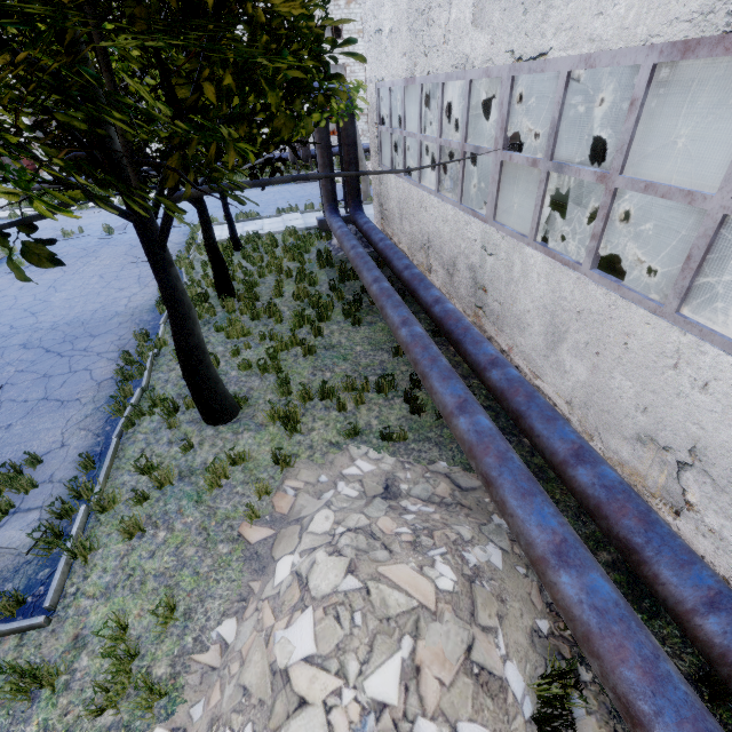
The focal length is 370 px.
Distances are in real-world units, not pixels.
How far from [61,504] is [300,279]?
28.1 feet

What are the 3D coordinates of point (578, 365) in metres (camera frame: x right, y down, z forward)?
(3.28, -0.01, 5.66)

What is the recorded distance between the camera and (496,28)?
590cm

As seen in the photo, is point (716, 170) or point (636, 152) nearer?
point (716, 170)

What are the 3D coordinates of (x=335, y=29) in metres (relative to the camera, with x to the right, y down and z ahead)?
(-3.49, -38.83, 42.19)

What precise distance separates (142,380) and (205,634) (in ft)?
19.9

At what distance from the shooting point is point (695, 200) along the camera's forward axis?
365 cm

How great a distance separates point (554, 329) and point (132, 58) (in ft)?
24.0

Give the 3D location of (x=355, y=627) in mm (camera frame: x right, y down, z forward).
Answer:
(-103, 2488, 3484)

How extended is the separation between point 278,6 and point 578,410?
613cm

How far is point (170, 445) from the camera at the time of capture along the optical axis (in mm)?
6852

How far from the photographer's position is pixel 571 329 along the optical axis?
5648mm

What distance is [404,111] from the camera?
10.4 m

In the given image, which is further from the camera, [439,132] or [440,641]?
[439,132]

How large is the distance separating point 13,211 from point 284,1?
3115 centimetres

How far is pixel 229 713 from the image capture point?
3521 mm

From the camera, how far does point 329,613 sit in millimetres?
3627

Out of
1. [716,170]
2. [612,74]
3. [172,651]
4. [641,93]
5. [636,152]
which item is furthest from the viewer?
[612,74]

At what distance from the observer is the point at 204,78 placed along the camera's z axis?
2.99 m

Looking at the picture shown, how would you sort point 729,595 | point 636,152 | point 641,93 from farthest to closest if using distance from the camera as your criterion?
point 636,152
point 641,93
point 729,595

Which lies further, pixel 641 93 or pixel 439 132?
pixel 439 132

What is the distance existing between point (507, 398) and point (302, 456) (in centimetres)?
354

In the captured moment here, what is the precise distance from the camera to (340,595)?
12.3 feet
